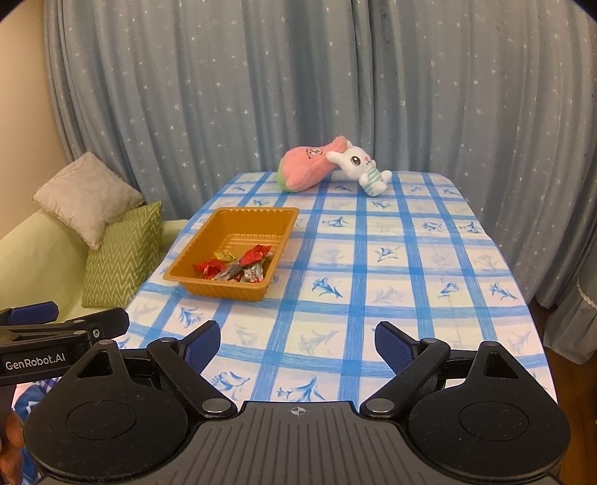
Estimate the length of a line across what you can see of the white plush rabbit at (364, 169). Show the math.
Physical size: about 15.7 cm
Edges: (343, 151), (386, 188)
Apparent size = sqrt((386 - 343)^2 + (188 - 151)^2) = 57 px
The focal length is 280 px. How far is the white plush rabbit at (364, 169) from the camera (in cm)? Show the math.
Distance from the camera = focal length * physical size / apparent size = 280 * 15.7 / 57 = 77.1 cm
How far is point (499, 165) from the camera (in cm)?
85.3
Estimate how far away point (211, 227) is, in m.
0.626
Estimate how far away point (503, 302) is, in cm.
41.1
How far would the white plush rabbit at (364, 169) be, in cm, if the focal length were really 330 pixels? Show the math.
Distance from the camera = focal length * physical size / apparent size = 330 * 15.7 / 57 = 90.9 cm
